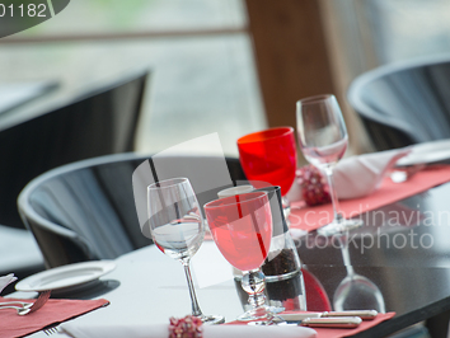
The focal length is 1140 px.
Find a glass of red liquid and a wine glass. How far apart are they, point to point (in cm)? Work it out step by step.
Glass of red liquid: at (244, 243), depth ≈ 139.6 cm
Wine glass: at (178, 229), depth ≈ 139.7 cm
Offset in the image plane ≈ 8.3 cm
Depth offset = 139.7 - 139.6 = 0.1 cm
Distance = √(offset in the image plane² + depth offset²) = √(8.3² + 0.1²) = 8.3 cm
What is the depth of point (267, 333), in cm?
127.2
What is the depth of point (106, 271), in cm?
171.6
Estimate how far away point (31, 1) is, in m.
1.817
